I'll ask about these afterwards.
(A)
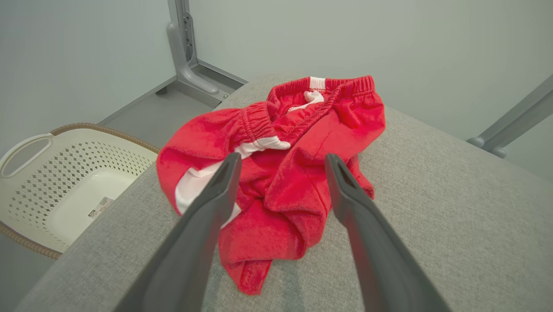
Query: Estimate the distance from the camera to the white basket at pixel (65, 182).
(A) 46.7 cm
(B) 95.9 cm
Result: A
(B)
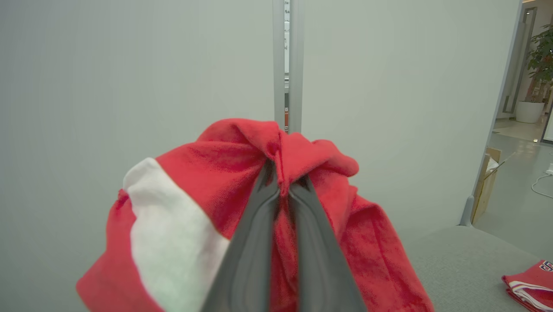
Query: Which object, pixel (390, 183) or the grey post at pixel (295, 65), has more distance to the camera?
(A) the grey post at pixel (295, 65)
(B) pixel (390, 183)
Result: B
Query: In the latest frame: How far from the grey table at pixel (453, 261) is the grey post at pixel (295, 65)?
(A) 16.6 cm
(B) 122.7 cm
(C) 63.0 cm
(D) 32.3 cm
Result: C
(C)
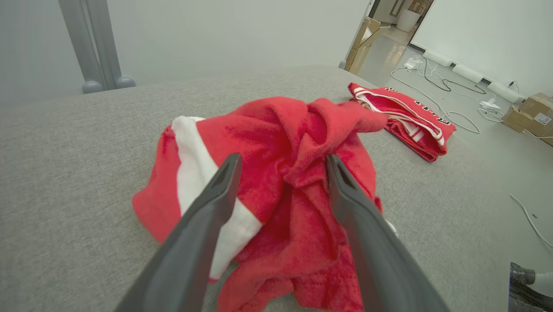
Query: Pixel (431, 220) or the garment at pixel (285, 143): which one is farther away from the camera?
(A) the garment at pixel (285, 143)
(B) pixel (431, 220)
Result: B
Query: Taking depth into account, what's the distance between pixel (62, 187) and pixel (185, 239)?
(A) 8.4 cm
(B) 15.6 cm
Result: B
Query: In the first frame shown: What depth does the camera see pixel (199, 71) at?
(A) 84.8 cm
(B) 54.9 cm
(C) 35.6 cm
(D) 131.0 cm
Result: A
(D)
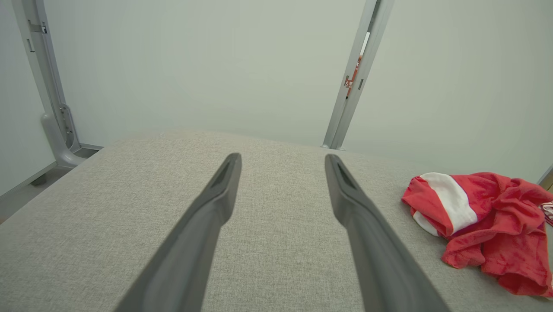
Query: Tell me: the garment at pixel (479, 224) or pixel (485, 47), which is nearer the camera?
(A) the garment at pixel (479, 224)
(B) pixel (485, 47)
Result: A
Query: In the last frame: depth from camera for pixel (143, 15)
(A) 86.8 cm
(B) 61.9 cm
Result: B
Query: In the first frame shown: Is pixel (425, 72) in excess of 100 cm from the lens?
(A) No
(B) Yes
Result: A
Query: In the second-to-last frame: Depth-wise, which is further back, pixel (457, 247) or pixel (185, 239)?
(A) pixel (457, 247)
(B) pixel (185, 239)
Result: A
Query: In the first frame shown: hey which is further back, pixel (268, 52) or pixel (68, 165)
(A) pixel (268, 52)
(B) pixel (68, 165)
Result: A
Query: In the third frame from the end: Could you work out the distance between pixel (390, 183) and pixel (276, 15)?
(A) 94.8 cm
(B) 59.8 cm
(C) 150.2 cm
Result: B
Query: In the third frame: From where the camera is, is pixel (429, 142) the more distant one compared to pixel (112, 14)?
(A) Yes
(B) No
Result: B
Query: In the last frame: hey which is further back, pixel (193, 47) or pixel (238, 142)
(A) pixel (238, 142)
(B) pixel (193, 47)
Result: B
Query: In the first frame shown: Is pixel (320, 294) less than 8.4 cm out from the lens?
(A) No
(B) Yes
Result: A
